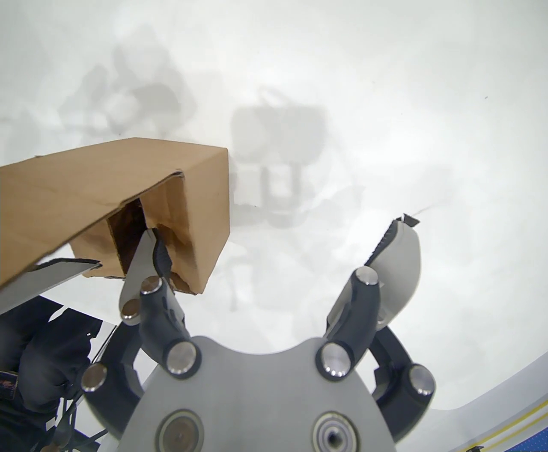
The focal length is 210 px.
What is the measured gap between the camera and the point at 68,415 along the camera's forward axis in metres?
0.66

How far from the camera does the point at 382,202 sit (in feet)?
0.55

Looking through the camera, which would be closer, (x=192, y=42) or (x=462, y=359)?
(x=192, y=42)

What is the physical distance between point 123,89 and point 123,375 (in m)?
0.18

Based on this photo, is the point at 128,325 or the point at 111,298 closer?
the point at 128,325

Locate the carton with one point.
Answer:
(129, 188)

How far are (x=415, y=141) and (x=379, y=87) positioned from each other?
0.159 ft

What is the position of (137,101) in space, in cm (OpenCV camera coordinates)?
(-9.5, -9.3, 15.5)

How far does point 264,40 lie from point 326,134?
0.07 m

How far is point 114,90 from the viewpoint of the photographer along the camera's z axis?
6.01 inches

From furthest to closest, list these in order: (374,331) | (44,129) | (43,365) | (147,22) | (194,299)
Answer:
(43,365), (194,299), (44,129), (147,22), (374,331)

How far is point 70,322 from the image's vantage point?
62.8 cm

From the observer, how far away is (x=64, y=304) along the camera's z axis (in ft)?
0.97

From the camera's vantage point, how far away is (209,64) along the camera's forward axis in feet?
0.46

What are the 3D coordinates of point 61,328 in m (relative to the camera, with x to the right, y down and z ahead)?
(-0.613, 0.332, 0.603)

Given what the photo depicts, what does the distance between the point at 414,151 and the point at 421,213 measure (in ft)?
0.18

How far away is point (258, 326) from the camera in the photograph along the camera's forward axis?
0.26m

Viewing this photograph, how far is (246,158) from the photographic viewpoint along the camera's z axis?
0.545 ft
